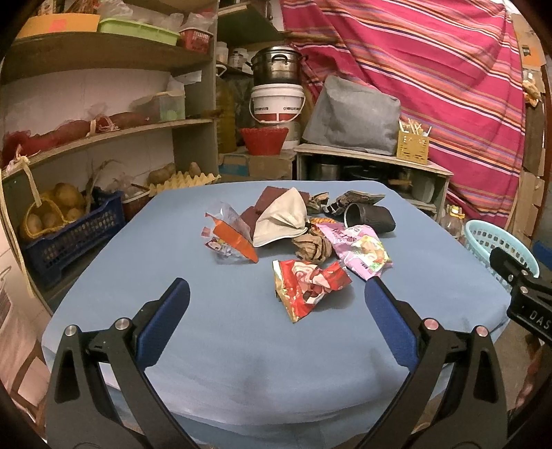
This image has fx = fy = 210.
**Question:** Say the depth of the surface at 138,175.
**Answer:** The estimated depth of the surface at 138,175 from the camera is 0.768 metres.

**Question:** the depth at the surface at 269,57?
**Answer:** The z-distance from the camera to the surface at 269,57 is 0.867 metres.

**Question:** How far away from the viewer does the surface at 328,168 sit?
**Answer:** The image puts the surface at 328,168 at a depth of 0.991 metres.

**Question:** What's the camera's distance to the surface at 112,104?
**Answer:** The surface at 112,104 sits 0.528 metres from the camera.

**Question:** The surface at 383,80 — depth?
**Answer:** The surface at 383,80 lies at roughly 0.914 metres from the camera.

**Question:** Determine whether the surface at 311,136 is positioned at a distance of less than 0.5 metres from the camera.
**Answer:** no

**Question:** Compute the depth of the surface at 294,107 in camera coordinates.
**Answer:** From where the picture was taken, the surface at 294,107 is about 1.017 metres away.

